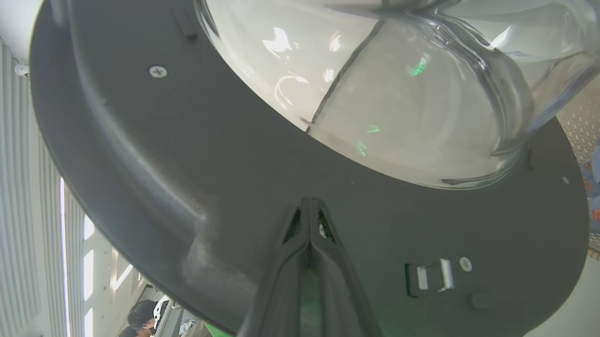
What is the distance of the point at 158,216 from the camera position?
102mm

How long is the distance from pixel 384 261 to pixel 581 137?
1.494 feet

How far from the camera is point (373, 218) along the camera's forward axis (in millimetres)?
128

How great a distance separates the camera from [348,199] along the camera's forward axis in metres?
0.129

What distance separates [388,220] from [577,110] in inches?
17.01

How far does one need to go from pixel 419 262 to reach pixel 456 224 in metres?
0.039

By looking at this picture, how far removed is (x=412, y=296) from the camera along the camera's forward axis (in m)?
0.116

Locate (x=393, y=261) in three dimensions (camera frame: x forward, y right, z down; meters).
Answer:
(0.120, 0.045, 0.045)

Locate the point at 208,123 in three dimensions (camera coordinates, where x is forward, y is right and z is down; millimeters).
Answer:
(124, -45, -22)

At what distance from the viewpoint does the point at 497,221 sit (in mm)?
153

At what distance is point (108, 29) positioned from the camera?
128 millimetres

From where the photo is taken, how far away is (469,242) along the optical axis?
0.139 metres

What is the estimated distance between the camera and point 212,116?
0.414 feet

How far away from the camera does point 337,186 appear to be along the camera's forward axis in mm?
131

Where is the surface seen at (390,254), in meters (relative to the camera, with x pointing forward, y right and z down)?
(0.121, 0.044, 0.042)
